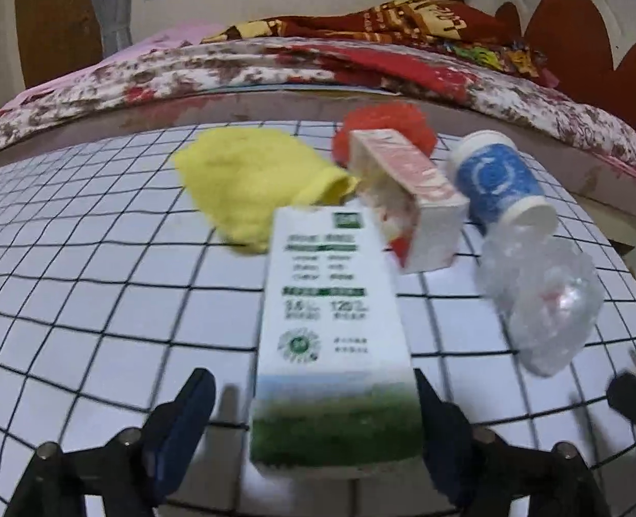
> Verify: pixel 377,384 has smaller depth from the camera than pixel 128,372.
yes
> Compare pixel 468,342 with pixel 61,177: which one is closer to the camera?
pixel 468,342
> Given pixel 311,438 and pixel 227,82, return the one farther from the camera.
pixel 227,82
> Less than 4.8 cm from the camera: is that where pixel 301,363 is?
no
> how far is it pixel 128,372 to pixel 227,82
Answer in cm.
42.1
